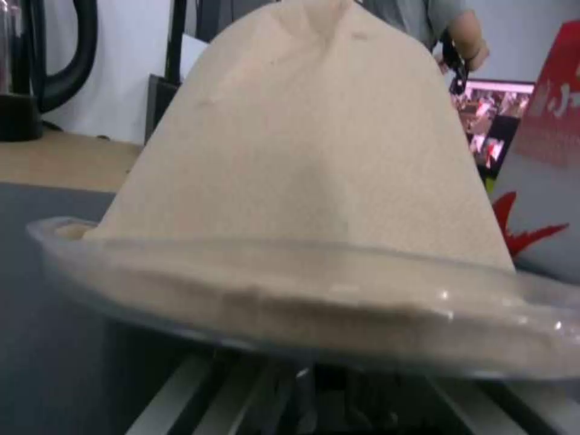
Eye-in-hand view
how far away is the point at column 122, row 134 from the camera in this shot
Estimated at 507 millimeters.
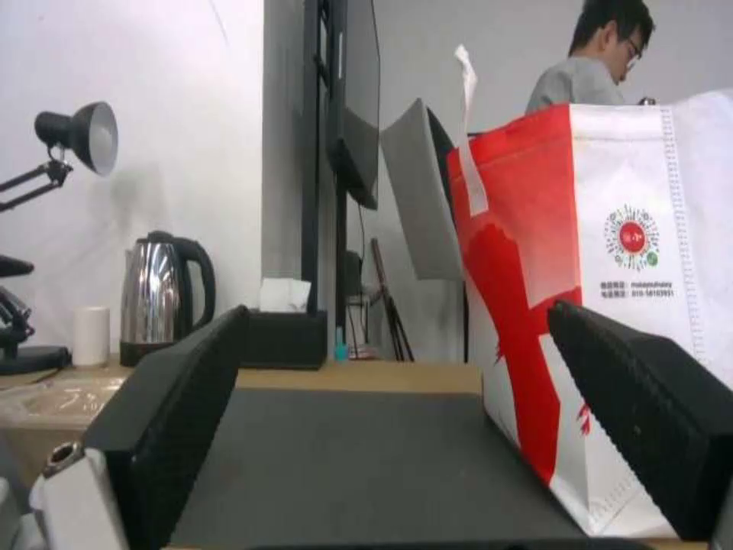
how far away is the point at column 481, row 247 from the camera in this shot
Estimated at 404 millimeters.
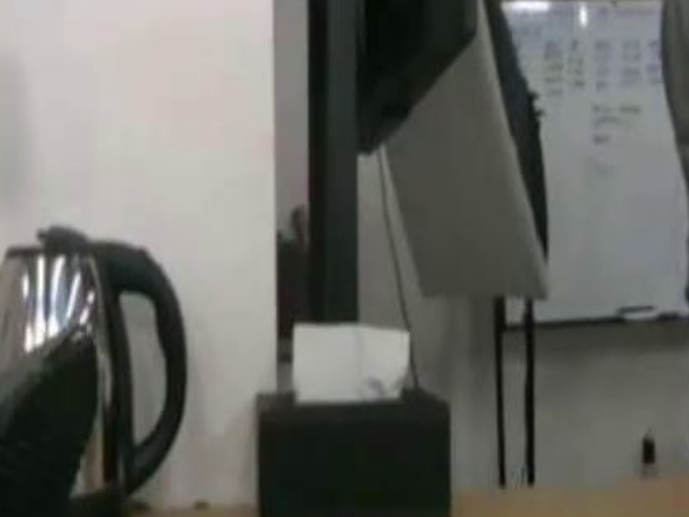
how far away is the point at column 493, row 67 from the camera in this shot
Estimated at 1837 millimeters.
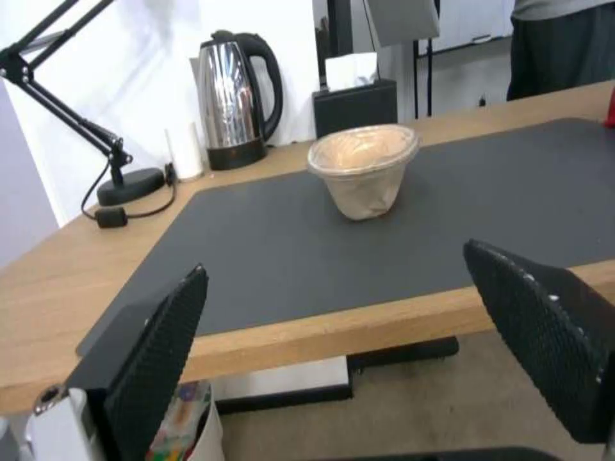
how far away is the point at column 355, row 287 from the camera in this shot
Estimated at 295 millimeters.
